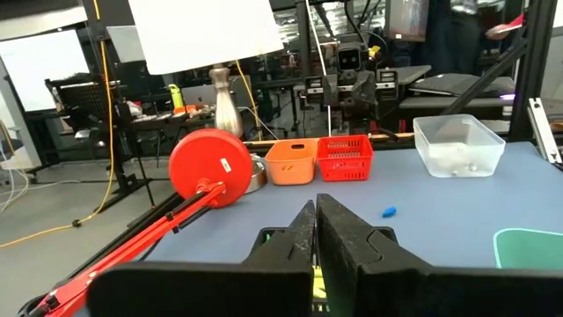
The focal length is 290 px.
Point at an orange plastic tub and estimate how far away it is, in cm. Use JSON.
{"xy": [296, 151], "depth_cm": 70.8}
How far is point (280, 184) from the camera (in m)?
0.596
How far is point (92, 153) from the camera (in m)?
3.724
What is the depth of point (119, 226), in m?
2.163
